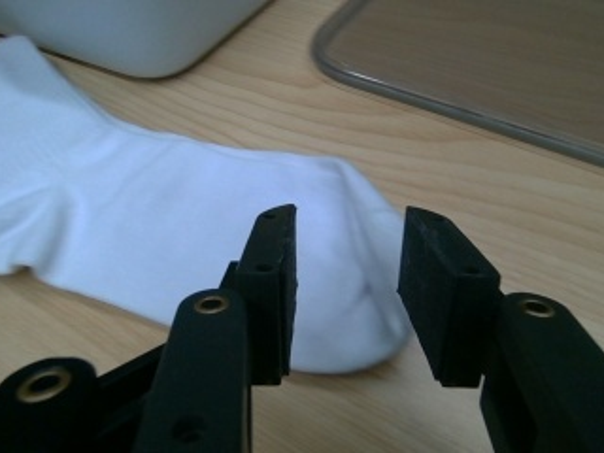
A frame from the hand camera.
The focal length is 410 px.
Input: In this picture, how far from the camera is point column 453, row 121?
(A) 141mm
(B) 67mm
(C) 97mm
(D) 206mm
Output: D
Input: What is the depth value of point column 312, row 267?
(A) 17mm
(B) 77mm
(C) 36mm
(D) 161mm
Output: D
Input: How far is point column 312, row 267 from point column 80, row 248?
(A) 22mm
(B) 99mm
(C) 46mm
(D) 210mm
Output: B
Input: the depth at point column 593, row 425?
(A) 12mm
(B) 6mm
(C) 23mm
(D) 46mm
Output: D
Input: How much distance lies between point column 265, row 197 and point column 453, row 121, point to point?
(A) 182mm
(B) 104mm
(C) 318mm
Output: B
